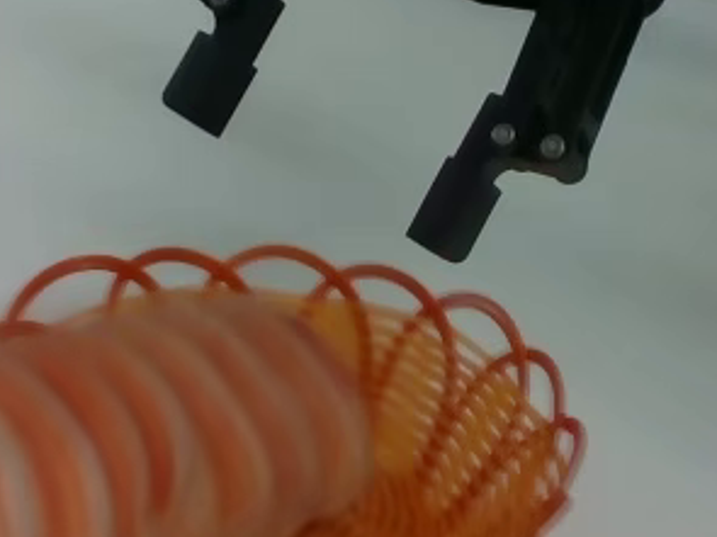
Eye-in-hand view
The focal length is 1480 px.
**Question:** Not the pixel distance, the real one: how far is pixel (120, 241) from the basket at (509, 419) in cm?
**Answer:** 15.5

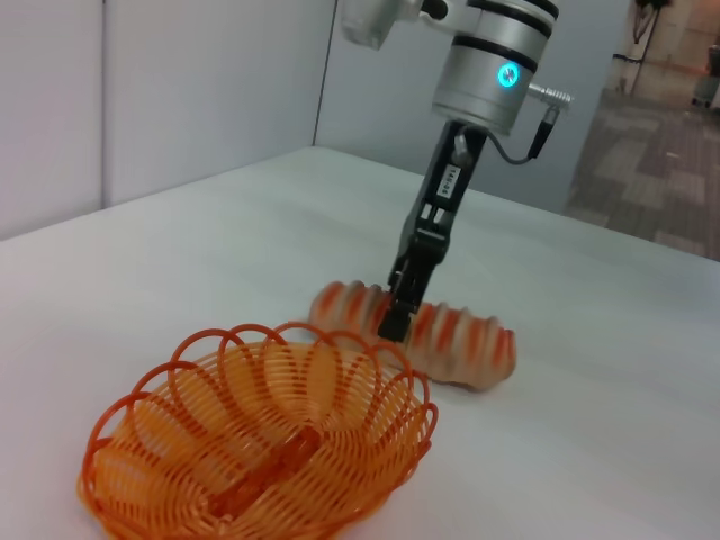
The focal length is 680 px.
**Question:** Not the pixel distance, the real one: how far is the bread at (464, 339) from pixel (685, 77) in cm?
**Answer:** 498.9

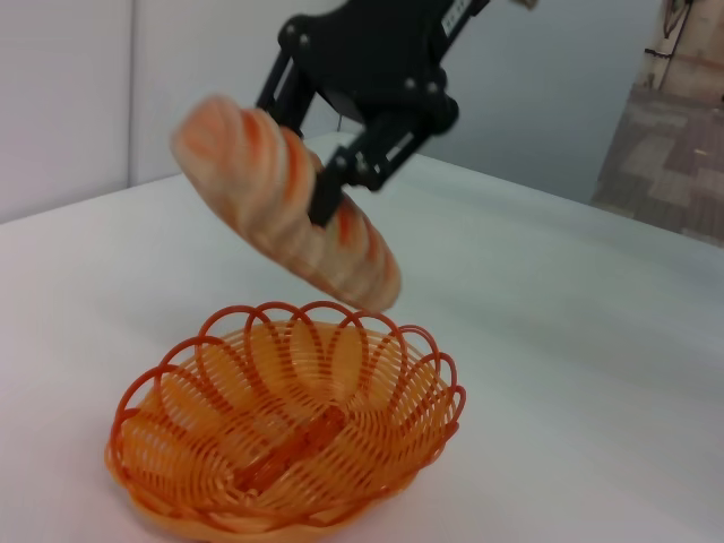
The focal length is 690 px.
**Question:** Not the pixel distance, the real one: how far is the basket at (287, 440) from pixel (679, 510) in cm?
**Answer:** 20.4

